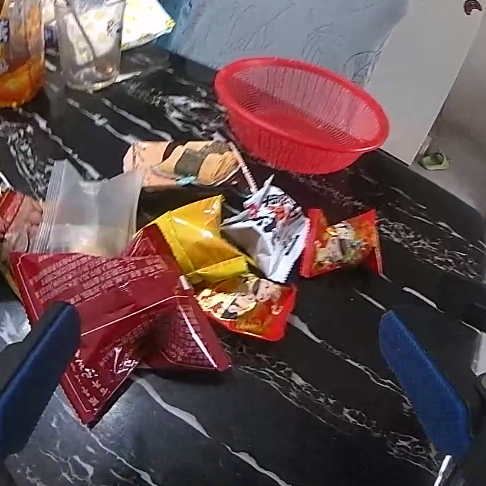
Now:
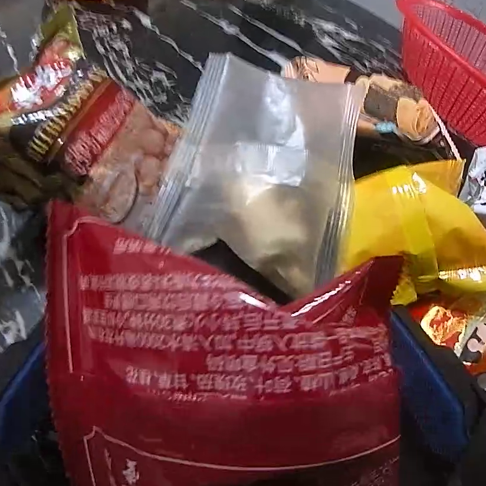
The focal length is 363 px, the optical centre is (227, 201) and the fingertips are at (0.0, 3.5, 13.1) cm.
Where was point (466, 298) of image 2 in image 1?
[228, 281]
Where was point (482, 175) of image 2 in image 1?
[261, 199]
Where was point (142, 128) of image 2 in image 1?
[29, 211]
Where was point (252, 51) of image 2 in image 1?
[112, 138]
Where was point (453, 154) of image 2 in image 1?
[246, 187]
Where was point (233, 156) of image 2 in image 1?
[66, 232]
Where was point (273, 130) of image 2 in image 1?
[86, 213]
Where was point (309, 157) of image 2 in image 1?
[101, 228]
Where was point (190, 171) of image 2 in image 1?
[48, 239]
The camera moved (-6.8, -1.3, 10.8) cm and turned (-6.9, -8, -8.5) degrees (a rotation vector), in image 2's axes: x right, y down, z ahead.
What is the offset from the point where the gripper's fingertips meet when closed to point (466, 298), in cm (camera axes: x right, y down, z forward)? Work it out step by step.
Same point in image 1: (228, 281)
Lens distortion: too large to triangulate
Depth ≈ 11.5 cm
Right of the camera ≈ 9.3 cm
Down from the camera ≈ 3.7 cm
Offset = (right, down, depth) - fingertips = (9.3, 3.7, 11.5) - (0.0, 3.5, 13.1) = (9.3, 0.2, -1.6) cm
If I closed now, would that point be between the fingertips? no
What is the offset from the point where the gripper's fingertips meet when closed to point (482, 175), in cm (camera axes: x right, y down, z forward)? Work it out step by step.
Same point in image 1: (261, 199)
Lens distortion: too large to triangulate
Depth ≈ 15.4 cm
Right of the camera ≈ 13.2 cm
Down from the camera ≈ -1.4 cm
Offset = (right, down, depth) - fingertips = (13.2, -1.4, 15.4) - (0.0, 3.5, 13.1) = (13.2, -4.9, 2.3) cm
If I closed now, would that point be between the fingertips? no
